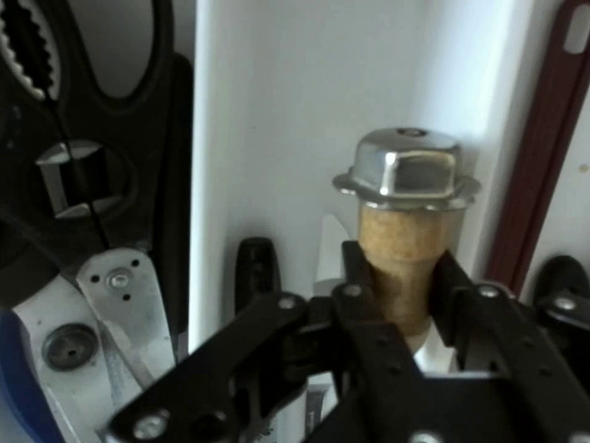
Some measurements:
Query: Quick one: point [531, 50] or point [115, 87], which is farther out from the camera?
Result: point [531, 50]
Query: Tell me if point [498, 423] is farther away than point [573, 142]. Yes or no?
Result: No
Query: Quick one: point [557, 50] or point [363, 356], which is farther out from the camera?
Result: point [557, 50]
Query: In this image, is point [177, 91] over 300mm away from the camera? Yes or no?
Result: No
